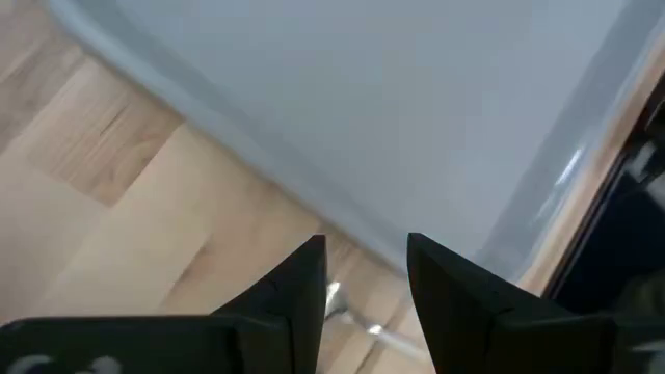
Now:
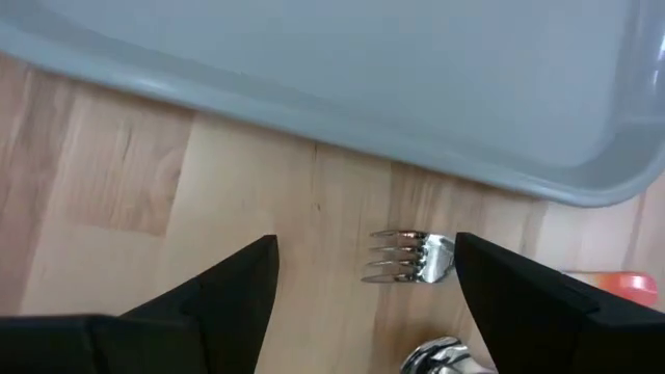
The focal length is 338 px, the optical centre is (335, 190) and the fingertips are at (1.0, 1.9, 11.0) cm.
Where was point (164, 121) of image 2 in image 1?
[155, 114]
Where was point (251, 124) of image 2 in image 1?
[229, 151]
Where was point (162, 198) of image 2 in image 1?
[124, 176]
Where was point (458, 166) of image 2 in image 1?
[371, 240]
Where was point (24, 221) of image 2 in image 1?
out of view
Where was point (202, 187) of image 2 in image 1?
[163, 180]
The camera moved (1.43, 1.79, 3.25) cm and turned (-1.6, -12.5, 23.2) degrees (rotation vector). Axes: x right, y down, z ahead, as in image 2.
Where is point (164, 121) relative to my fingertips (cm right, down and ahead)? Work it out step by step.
Match in image 1: (155, 114)
Lens distortion: small
Corrected for the turn = (155, 114) rotated by (1.6, 12.5, -23.2) degrees = (224, 168)
Shift in x = 224 − 164 = 60 px
Pixels from centre = 224 − 335 = -111 px
Depth = (focal length × move right − pixels from centre × move ahead) / shift = (338 × 1.43 − (-111) × 3.25) / 60 = (483.34 − (-360.75)) / 60 = 844.09 / 60 = 14.1 cm
Right of the camera = (x − centre x) × depth / focal length = (164 − 335) × 14.1 / 338 = -7.1 cm
Down from the camera = (y − centre y) × depth / focal length = (121 − 190) × 14.1 / 338 = -2.9 cm
Offset = (right, down, depth) − fingertips = (-7.1, -2.9, 14.1) − (1.0, 1.9, 11.0) = (-8.1, -4.8, 3.1) cm
Between the fingers? no
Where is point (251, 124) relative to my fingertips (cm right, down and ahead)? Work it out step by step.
Match in image 1: (229, 151)
Lens distortion: small
Corrected for the turn = (229, 151) rotated by (1.6, 12.5, -23.2) degrees = (296, 172)
Shift in y = 172 − 124 = 48 px
Pixels from centre = 172 − 190 = -18 px
Depth = (focal length × move down − pixels from centre × move ahead) / shift = (338 × 1.79 − (-18) × 3.25) / 48 = (605.02 − (-58.5)) / 48 = 663.52 / 48 = 13.8 cm
Right of the camera = (x − centre x) × depth / focal length = (251 − 335) × 13.8 / 338 = -3.4 cm
Down from the camera = (y − centre y) × depth / focal length = (124 − 190) × 13.8 / 338 = -2.7 cm
Offset = (right, down, depth) − fingertips = (-3.4, -2.7, 13.8) − (1.0, 1.9, 11.0) = (-4.4, -4.6, 2.8) cm
Between the fingers? no
